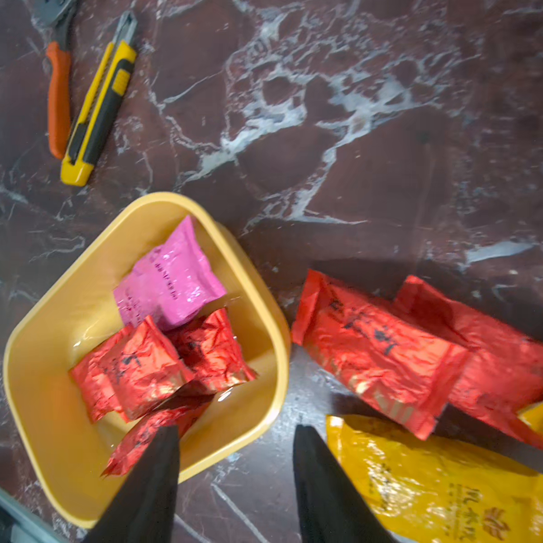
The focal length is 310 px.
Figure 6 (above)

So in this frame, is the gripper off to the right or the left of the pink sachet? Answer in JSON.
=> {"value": "right"}
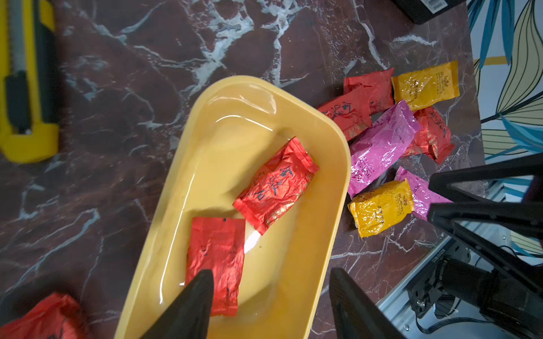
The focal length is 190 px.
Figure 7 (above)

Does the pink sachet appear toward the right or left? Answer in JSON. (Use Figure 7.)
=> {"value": "right"}
